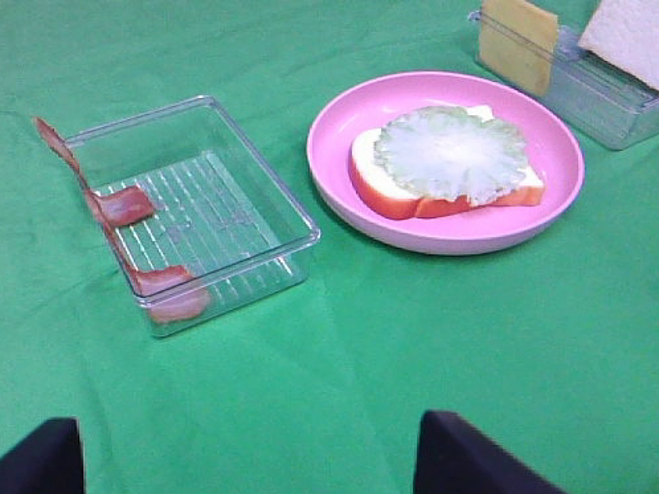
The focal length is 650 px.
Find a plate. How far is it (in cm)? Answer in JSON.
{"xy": [488, 228], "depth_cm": 49.2}
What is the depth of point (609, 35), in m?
0.620
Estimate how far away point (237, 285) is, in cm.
44.4
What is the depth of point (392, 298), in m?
0.460
